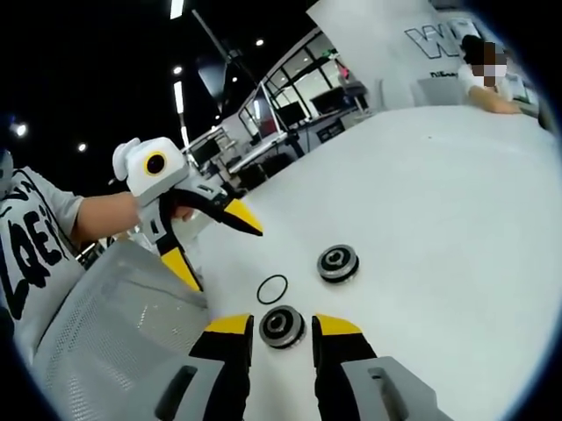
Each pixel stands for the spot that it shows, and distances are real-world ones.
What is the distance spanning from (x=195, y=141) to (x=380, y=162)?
467.1 cm

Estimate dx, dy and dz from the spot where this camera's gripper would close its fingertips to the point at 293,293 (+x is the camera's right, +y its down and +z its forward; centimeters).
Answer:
(0.7, 1.5, 6.4)

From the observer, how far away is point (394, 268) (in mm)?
150

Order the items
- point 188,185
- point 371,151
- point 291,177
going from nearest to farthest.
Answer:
point 188,185
point 371,151
point 291,177

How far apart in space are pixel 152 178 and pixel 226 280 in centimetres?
18.3

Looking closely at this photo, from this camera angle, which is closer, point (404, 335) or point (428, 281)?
point (404, 335)

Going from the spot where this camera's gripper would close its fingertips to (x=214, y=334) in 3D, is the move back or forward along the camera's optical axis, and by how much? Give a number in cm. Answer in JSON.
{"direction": "back", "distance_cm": 4.9}

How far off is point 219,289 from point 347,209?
229 mm

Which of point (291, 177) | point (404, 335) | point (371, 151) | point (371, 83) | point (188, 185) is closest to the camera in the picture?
point (404, 335)

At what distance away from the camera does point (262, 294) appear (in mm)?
211

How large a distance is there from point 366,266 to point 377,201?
11.6 centimetres

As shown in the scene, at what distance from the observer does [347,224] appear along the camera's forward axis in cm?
23.9

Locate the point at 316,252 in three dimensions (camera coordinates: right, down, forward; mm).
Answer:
(41, 37, 226)

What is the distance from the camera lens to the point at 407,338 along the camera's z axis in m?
0.094

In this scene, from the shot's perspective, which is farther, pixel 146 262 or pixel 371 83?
pixel 371 83

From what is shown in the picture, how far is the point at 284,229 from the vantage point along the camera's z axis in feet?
1.004

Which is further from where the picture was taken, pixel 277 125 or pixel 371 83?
pixel 371 83

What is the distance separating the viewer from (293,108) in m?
2.145

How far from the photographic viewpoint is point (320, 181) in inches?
15.59

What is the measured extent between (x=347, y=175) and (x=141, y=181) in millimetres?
351

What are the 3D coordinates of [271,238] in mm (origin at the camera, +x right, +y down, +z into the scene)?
(-19, 26, 305)

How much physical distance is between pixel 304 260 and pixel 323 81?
333.3cm

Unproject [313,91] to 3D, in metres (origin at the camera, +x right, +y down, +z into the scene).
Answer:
(0.539, -2.353, 2.714)

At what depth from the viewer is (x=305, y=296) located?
7.06 inches

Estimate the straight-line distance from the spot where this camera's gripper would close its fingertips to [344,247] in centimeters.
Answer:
8.8

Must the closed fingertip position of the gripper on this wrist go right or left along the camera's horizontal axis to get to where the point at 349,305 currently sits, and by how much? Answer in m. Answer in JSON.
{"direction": "right", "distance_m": 0.055}

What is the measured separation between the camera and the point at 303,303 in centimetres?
17.3
